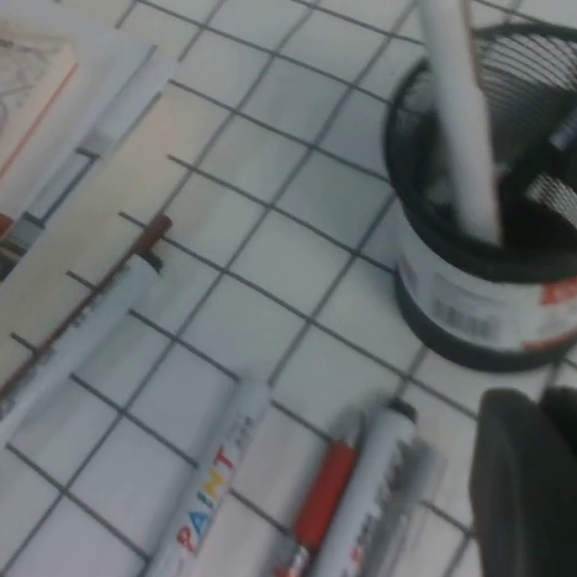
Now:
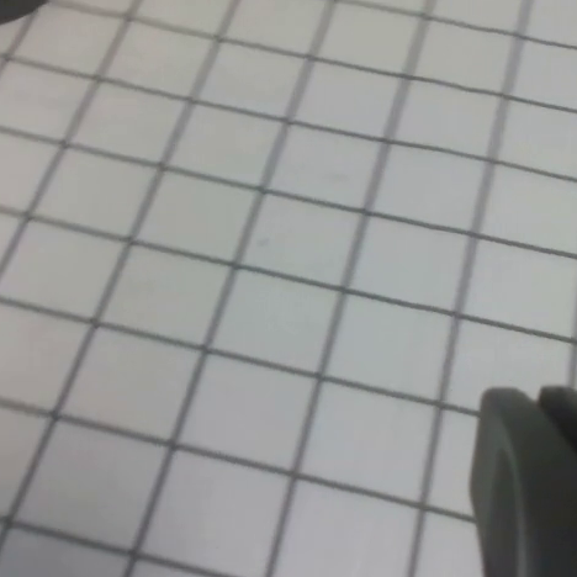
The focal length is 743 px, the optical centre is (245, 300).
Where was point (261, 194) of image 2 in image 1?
out of view
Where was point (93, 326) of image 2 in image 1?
out of view
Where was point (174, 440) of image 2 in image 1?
out of view
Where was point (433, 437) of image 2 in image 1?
out of view
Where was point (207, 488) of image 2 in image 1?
out of view
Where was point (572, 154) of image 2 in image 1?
out of view
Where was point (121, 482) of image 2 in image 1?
out of view
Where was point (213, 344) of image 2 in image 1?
out of view
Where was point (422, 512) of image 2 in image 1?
out of view
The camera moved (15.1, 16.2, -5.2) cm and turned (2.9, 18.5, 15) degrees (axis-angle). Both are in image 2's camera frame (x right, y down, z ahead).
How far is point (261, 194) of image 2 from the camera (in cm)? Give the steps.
Match in image 1: out of view, so can't triangulate
Estimated depth: about 33.6 cm
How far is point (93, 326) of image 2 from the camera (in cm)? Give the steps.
Match in image 1: out of view, so can't triangulate
Estimated depth: about 30.7 cm
